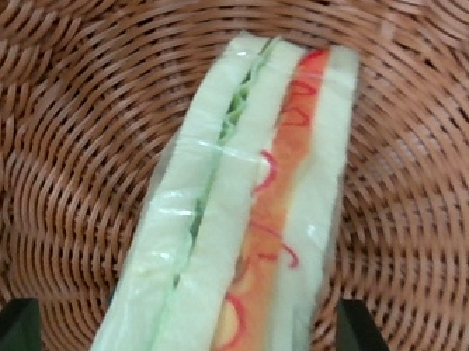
Where should a text box go to avoid covering the round reddish-brown basket at [20, 145], left or right?
right

Is the round reddish-brown basket at [20, 145] less or more of a hazard to an arm working on the left side of the view than to one on the right?
more

